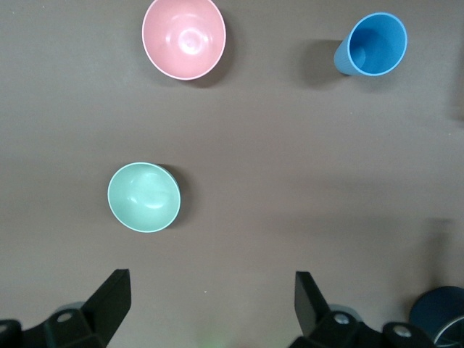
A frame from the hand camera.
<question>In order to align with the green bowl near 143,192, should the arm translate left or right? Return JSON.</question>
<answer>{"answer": "left"}</answer>
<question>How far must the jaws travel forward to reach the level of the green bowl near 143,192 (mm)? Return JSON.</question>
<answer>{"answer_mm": 406}</answer>
